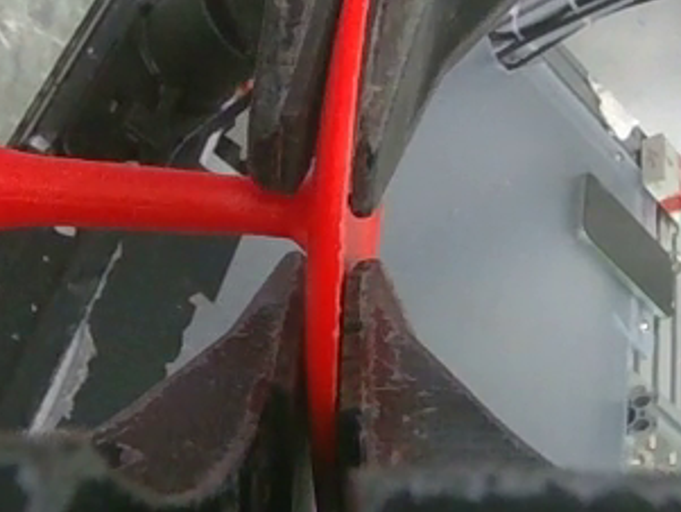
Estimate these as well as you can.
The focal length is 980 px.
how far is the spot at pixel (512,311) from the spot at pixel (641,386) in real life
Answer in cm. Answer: 17.2
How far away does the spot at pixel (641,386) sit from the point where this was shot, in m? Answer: 0.800
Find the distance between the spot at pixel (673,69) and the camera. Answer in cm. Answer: 102.1
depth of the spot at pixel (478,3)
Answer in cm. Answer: 14.0
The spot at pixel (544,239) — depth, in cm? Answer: 76.0
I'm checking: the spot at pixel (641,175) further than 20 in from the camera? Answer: yes
